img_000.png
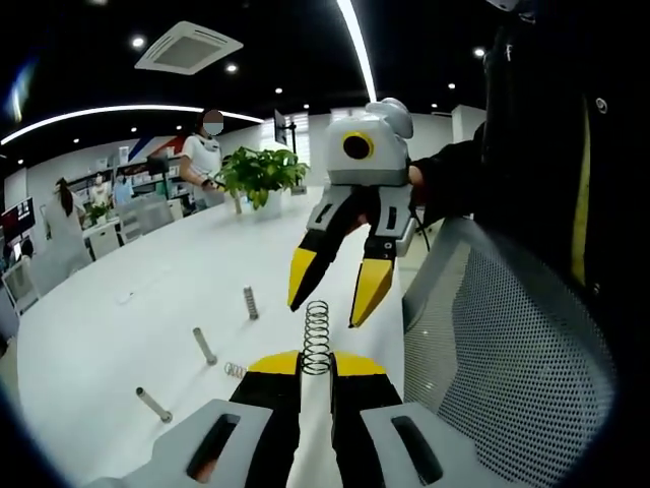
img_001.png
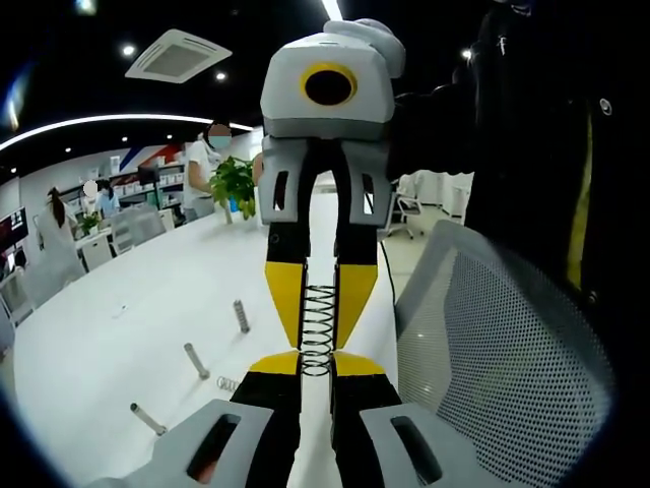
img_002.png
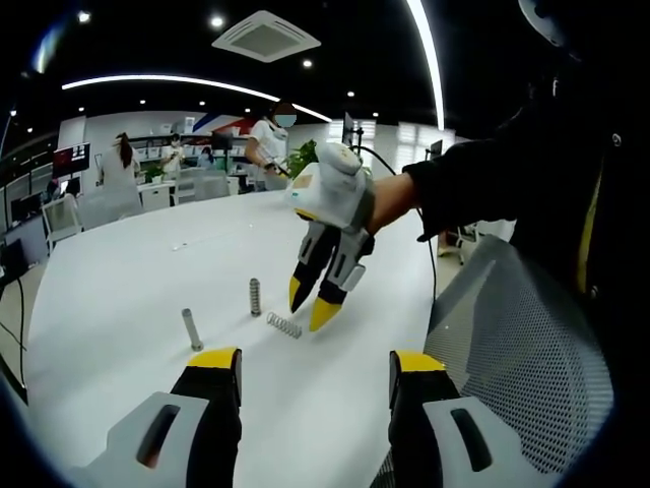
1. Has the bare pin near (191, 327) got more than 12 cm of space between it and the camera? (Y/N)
Y.
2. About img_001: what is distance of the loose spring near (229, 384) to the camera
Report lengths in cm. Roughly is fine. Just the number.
21
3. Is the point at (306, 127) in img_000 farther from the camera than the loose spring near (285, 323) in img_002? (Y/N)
Y.
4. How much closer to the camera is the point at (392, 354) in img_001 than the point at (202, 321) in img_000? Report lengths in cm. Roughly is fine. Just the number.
6
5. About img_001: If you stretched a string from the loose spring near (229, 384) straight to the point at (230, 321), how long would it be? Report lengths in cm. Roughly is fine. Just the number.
14
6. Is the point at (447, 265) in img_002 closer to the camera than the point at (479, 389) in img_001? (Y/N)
N.
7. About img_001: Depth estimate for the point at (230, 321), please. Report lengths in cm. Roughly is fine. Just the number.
34
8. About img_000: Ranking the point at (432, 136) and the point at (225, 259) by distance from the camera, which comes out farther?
point at (432, 136)
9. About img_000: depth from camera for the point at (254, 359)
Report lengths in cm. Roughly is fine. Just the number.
25
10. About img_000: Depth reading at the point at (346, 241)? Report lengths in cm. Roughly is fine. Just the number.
63
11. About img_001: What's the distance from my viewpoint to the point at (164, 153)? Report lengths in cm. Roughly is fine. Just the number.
445
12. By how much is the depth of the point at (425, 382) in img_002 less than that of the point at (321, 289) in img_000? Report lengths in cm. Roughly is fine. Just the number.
33
